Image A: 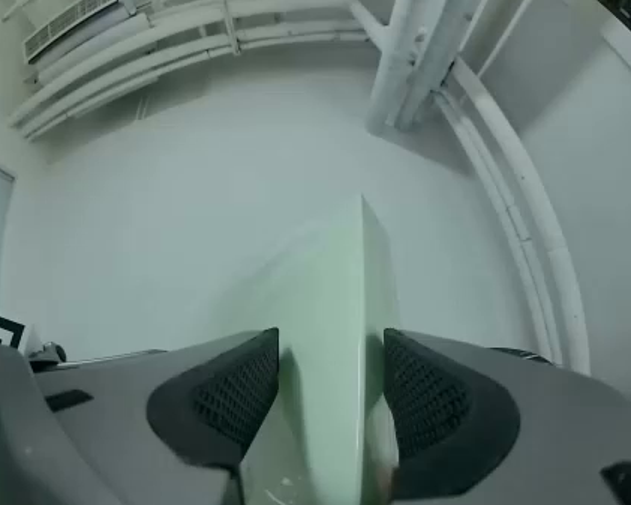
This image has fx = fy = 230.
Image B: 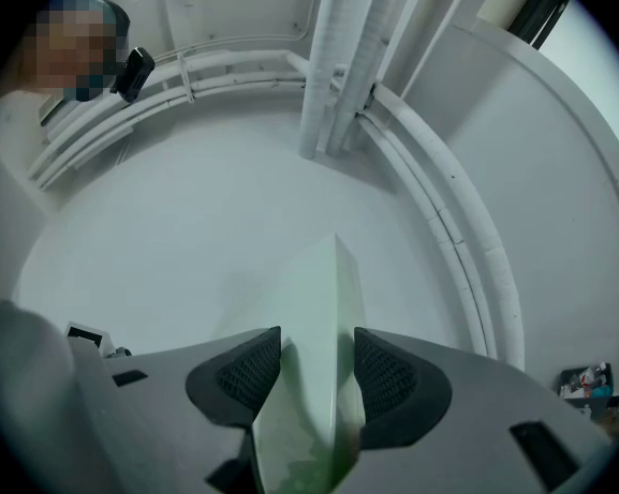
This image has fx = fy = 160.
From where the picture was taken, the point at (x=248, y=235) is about 77.1 centimetres away.
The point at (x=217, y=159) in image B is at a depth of 90.6 centimetres.
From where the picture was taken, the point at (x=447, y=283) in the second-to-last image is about 103.4 centimetres away.
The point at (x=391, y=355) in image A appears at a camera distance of 9.1 centimetres.
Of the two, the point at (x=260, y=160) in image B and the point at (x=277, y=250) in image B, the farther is the point at (x=260, y=160) in image B.
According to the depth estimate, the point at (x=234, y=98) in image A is 125.1 centimetres from the camera.
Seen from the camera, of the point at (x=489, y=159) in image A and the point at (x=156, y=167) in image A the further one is the point at (x=156, y=167) in image A.
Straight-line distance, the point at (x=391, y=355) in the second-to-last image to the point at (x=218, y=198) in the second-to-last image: 120.9 centimetres.
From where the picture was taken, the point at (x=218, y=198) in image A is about 112.1 centimetres away.
